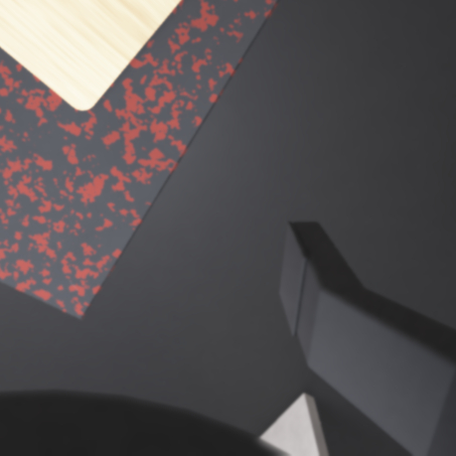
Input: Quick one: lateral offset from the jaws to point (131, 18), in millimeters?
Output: Probably 24 mm to the left.
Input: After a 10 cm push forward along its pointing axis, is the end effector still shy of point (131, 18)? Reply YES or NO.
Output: YES
